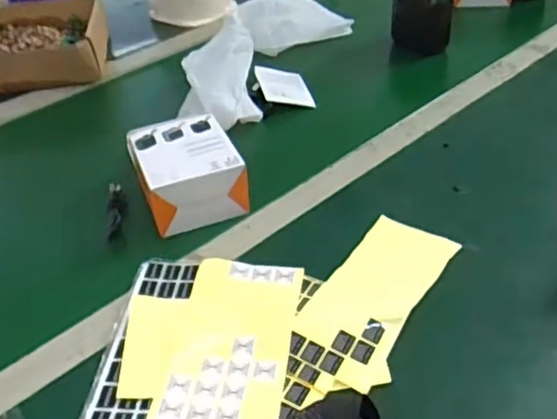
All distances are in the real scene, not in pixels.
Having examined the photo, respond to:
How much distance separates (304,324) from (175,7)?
0.688 m

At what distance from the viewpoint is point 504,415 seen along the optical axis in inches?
17.66

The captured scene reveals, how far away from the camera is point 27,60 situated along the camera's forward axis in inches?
33.57

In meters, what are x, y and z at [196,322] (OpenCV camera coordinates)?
(-0.069, 0.095, 0.521)

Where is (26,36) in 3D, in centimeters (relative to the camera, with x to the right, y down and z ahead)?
(-39.2, -26.9, 94.9)

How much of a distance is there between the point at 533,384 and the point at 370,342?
0.406 feet

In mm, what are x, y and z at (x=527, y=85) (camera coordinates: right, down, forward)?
(329, -164, 811)

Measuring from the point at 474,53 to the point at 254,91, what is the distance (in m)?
0.474

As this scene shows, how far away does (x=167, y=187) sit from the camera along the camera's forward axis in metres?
0.600

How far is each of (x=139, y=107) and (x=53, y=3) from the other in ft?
0.918

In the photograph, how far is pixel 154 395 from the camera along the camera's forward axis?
46.9cm

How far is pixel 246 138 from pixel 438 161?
0.812ft

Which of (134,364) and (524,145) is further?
(524,145)

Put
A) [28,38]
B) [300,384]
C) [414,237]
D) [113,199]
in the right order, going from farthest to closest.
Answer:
[28,38], [113,199], [414,237], [300,384]

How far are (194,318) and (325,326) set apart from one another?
0.111 metres

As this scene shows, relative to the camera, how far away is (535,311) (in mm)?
528

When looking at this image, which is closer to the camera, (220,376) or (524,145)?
(220,376)

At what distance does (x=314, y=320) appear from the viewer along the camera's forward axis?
516 mm

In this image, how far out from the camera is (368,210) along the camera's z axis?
2.097 feet

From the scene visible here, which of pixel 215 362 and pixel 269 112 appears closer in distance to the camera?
pixel 215 362

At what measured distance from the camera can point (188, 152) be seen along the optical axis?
638 mm

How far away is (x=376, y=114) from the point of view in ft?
3.937

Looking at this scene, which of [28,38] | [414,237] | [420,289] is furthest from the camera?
[28,38]
